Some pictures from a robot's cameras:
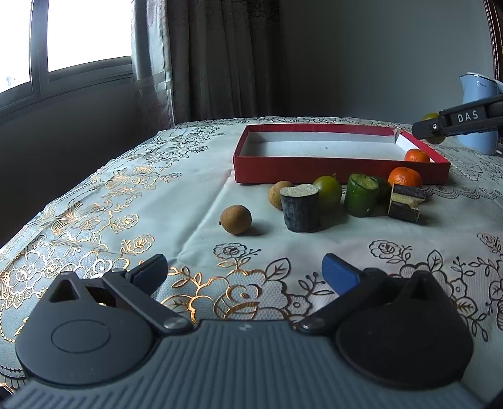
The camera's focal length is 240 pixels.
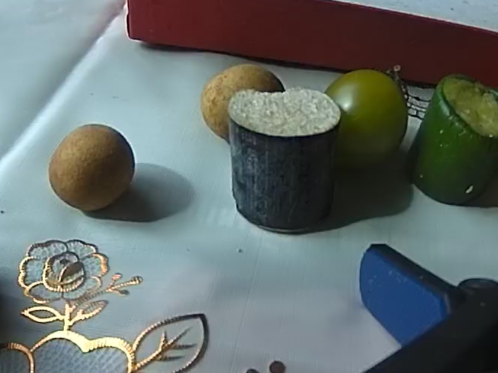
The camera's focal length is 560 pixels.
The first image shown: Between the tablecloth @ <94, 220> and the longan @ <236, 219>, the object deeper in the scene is the tablecloth.
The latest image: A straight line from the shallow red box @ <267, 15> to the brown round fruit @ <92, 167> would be 4.1 in long.
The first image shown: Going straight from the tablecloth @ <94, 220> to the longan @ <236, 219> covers 6.7 in.
